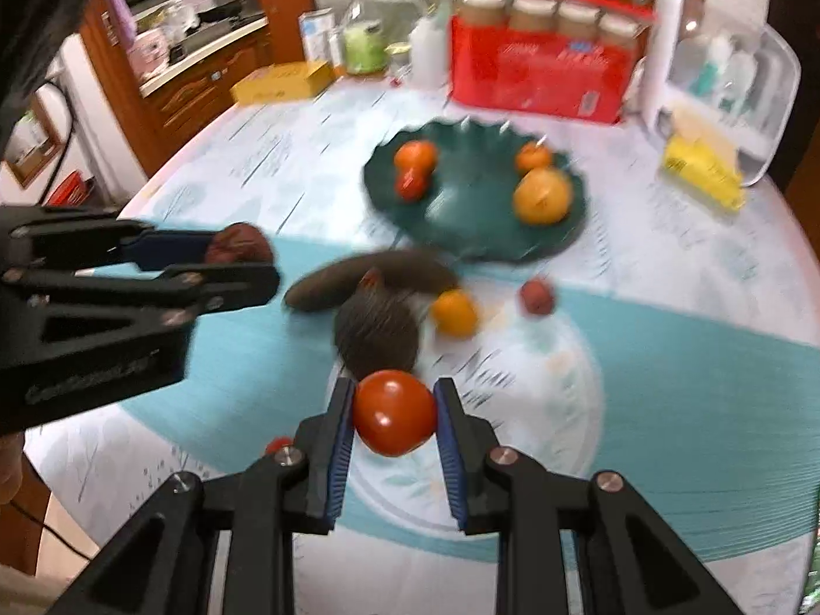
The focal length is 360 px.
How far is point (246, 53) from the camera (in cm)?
140.5
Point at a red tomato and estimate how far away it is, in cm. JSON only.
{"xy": [394, 413], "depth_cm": 10.4}
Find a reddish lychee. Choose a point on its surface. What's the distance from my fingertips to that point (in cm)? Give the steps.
Where the fingertips would meet: at (397, 392), depth ≈ 12.9 cm
Reddish lychee: at (537, 297), depth ≈ 25.7 cm
Ahead = object depth − fingertip depth = 25.7 − 12.9 = 12.8 cm
Right of the fingertips ≈ 10.8 cm
Down from the fingertips ≈ -3.5 cm
Straight-line distance = √(ahead² + right² + down²) = √(12.8² + 10.8² + (-3.5)²) = 17.1 cm
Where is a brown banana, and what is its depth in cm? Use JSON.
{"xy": [338, 278], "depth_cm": 28.0}
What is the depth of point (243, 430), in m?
0.238
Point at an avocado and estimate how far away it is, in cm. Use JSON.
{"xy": [378, 334], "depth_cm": 21.7}
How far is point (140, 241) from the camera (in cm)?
12.0
